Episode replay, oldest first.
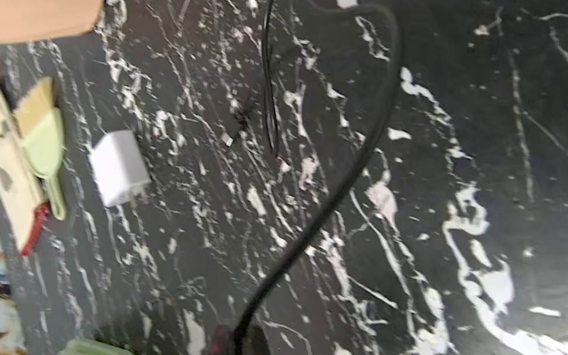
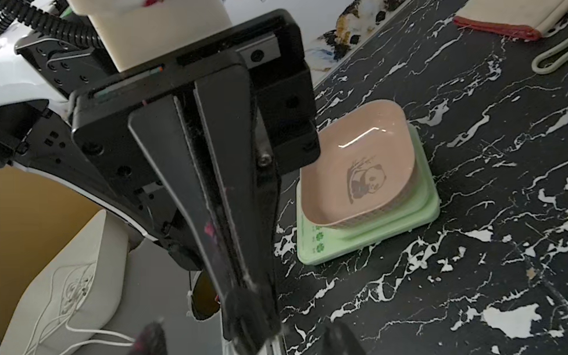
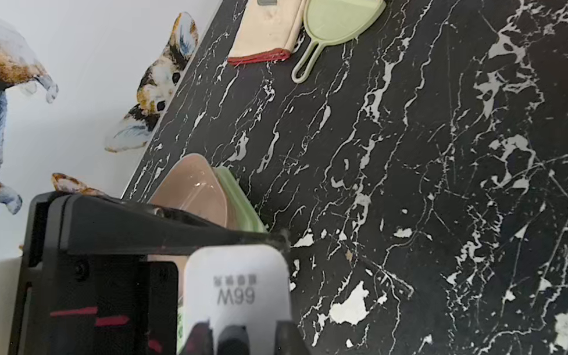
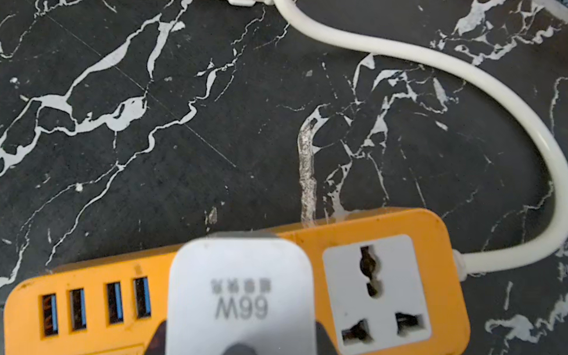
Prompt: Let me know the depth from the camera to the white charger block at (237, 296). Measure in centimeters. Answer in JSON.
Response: {"value_cm": 7.5}

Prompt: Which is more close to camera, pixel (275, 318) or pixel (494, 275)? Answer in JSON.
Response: {"value": "pixel (275, 318)"}

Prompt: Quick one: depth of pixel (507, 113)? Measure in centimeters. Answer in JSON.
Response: {"value_cm": 20.5}

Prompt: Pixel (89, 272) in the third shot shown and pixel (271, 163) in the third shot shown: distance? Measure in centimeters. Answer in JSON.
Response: {"value_cm": 33.5}

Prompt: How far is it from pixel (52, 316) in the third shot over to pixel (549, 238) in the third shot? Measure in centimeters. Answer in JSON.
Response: {"value_cm": 29.6}

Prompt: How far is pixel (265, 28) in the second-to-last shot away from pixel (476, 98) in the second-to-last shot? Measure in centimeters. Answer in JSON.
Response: {"value_cm": 31.1}

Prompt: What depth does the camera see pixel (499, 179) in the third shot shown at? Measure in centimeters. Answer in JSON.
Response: {"value_cm": 31.4}

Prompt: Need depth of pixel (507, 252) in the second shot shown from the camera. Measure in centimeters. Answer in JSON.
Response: {"value_cm": 38.3}

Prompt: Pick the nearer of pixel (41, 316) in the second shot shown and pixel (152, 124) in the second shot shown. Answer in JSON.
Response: {"value": "pixel (152, 124) in the second shot shown"}

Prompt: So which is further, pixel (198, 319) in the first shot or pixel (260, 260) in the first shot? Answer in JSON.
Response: {"value": "pixel (198, 319) in the first shot"}

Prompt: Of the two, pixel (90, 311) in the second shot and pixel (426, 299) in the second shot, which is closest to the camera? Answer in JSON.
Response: {"value": "pixel (426, 299) in the second shot"}

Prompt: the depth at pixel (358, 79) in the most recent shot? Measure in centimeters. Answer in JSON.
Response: {"value_cm": 19.6}

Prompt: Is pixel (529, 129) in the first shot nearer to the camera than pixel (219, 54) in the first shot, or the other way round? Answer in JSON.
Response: {"value": "pixel (529, 129) in the first shot"}

